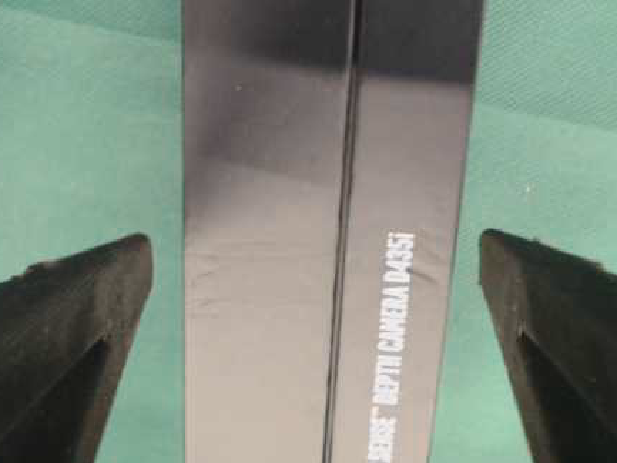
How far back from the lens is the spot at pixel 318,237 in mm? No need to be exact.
173 millimetres
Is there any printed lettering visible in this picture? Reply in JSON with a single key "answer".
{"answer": "yes"}
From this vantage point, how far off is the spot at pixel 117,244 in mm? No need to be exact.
157 millimetres
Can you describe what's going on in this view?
A long dark box with white lettering along one side lies on a green, cloth-like surface. Two dark gripper fingers reach in from the left and right edges, one on either side of the box. Part of the box is in darker shade toward the top of the view.
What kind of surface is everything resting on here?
It looks like a green, fabric-like surface.
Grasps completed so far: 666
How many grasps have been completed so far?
666 grasps
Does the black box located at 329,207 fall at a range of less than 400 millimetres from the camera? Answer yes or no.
yes
